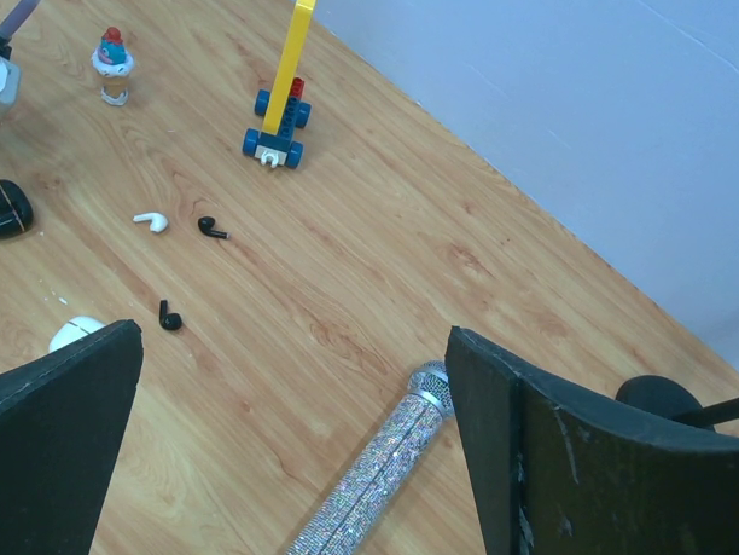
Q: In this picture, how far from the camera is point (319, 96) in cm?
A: approximately 63.4cm
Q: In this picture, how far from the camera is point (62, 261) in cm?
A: approximately 42.2cm
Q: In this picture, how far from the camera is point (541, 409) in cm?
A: approximately 9.2cm
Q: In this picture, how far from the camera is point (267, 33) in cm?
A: approximately 65.8cm
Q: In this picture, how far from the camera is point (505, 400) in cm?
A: approximately 10.8cm
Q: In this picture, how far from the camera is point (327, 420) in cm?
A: approximately 44.2cm
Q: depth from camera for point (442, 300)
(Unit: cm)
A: approximately 54.7cm
